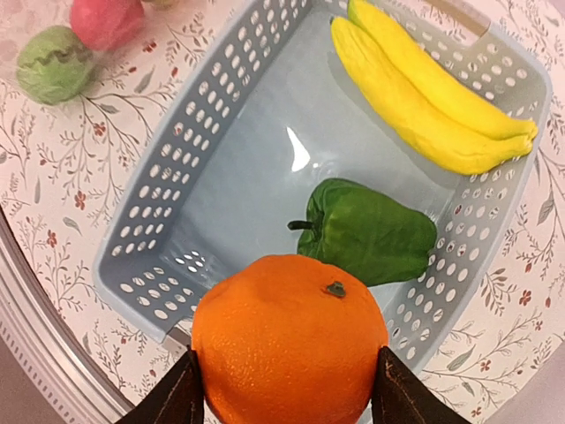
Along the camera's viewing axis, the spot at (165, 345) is 161 millimeters out.
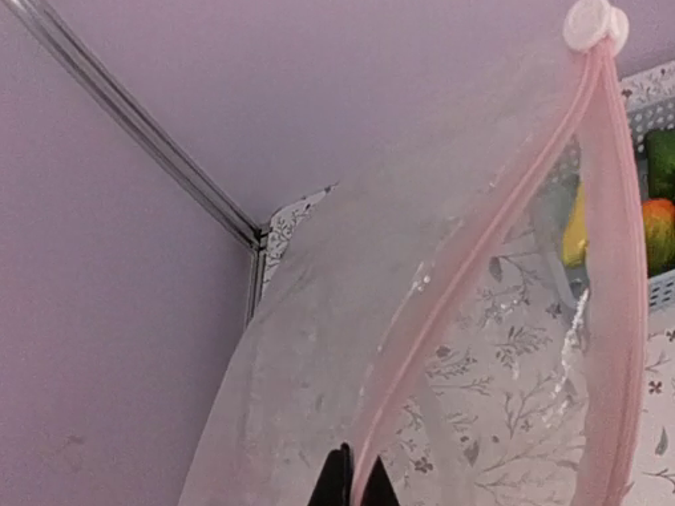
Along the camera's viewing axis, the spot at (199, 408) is 572 millimeters out.
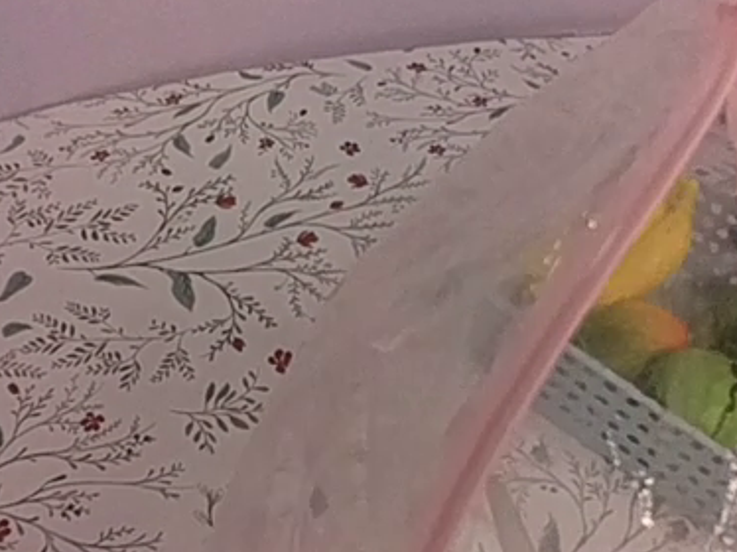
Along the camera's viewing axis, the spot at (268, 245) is 487 millimeters out.
